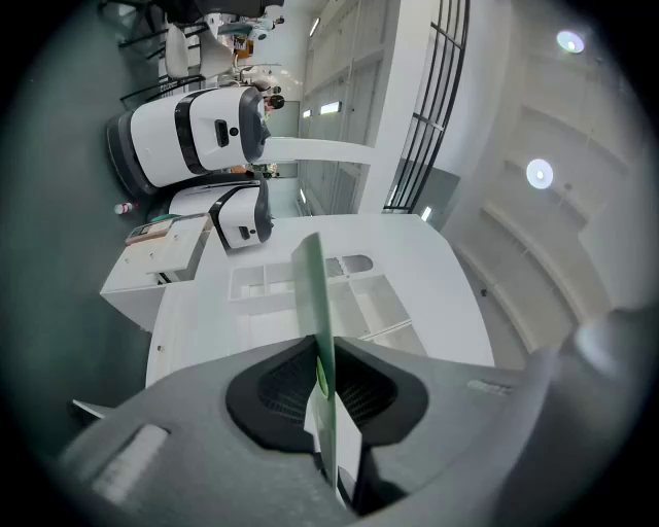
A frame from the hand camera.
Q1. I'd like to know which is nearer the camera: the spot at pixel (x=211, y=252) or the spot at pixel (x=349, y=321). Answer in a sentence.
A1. Looking at the spot at pixel (x=211, y=252) and the spot at pixel (x=349, y=321), the camera sits closer to the spot at pixel (x=211, y=252).

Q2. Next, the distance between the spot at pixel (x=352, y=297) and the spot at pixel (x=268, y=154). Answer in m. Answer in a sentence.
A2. The direct distance between the spot at pixel (x=352, y=297) and the spot at pixel (x=268, y=154) works out to 1.76 m.

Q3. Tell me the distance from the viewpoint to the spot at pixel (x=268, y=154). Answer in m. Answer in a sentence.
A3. Looking through the camera, the spot at pixel (x=268, y=154) is about 1.49 m away.

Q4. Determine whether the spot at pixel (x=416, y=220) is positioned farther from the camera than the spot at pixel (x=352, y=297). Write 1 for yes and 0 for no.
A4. 1

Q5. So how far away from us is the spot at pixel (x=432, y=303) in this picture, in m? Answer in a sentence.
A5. The estimated depth of the spot at pixel (x=432, y=303) from the camera is 1.38 m.

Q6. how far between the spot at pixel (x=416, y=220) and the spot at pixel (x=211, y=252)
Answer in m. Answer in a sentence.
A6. The direct distance between the spot at pixel (x=416, y=220) and the spot at pixel (x=211, y=252) works out to 3.16 m.

